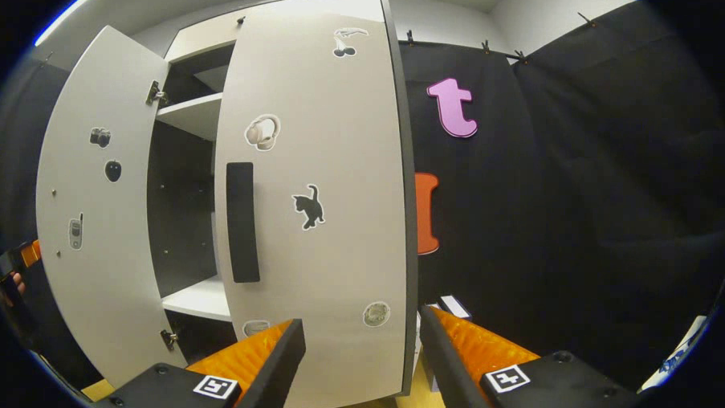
In this photo, of the point at (432, 32) and the black cat at (309, 206), the one closer to the camera is the black cat at (309, 206).
The image puts the point at (405, 68) at a depth of 37.0 inches.
Out of the point at (184, 120) and the point at (480, 91), closest to the camera is the point at (184, 120).
